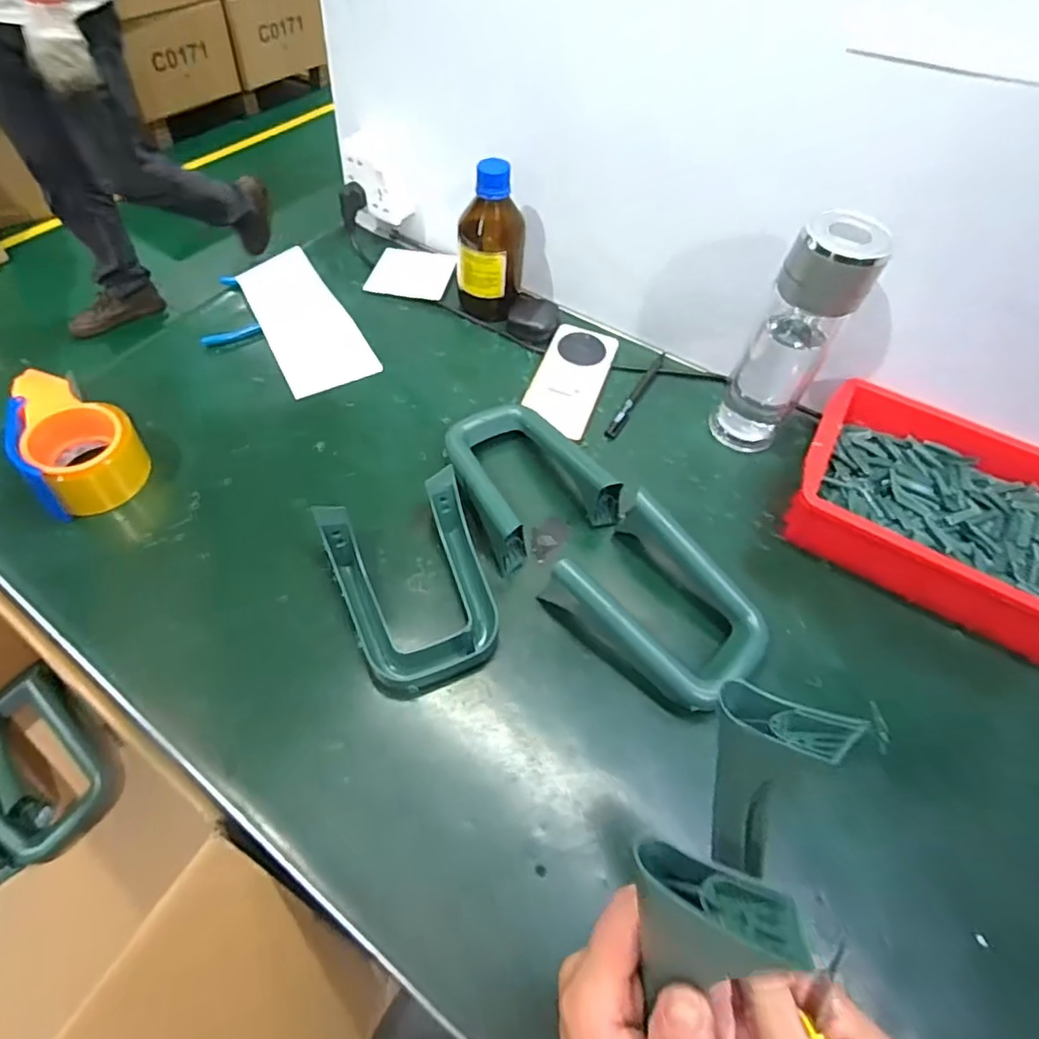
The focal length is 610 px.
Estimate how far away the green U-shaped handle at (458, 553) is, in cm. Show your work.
Edges: (342, 508), (403, 697)
Actual size ≈ 16.7 cm
Size in pixels = √((403 − 342)² + (697 − 508)²) = 199 px
Distance from the camera = focal length × actual size / size in pixels = 610 × 16.7 / 199 = 51.2 cm
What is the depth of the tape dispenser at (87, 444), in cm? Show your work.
Edges: (63, 377), (63, 521)
Actual size ≈ 13.8 cm
Size in pixels = 521 − 377 = 144 px
Distance from the camera = focal length × actual size / size in pixels = 610 × 13.8 / 144 = 58.5 cm
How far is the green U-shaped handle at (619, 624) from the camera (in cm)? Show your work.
Edges: (562, 557), (714, 711)
Actual size ≈ 17.9 cm
Size in pixels = √((714 − 562)² + (711 − 557)²) = 216 px
Distance from the camera = focal length × actual size / size in pixels = 610 × 17.9 / 216 = 50.6 cm
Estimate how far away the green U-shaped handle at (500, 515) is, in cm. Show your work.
Edges: (457, 422), (522, 564)
Actual size ≈ 15.1 cm
Size in pixels = √((522 − 457)² + (564 − 422)²) = 156 px
Distance from the camera = focal length × actual size / size in pixels = 610 × 15.1 / 156 = 59.0 cm
